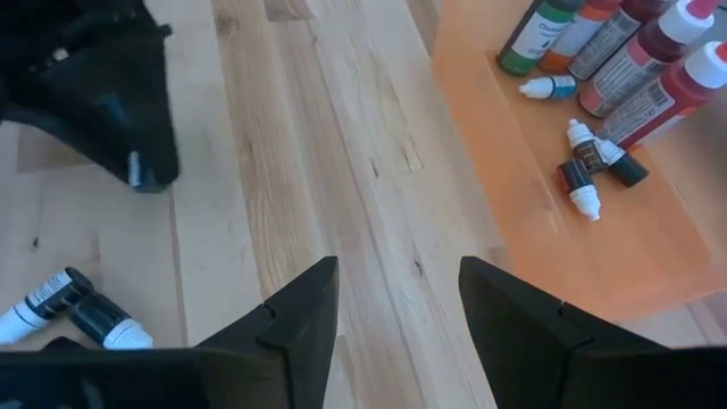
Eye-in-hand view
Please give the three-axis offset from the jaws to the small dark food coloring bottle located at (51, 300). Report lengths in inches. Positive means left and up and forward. [6.8, -2.2, 2.5]
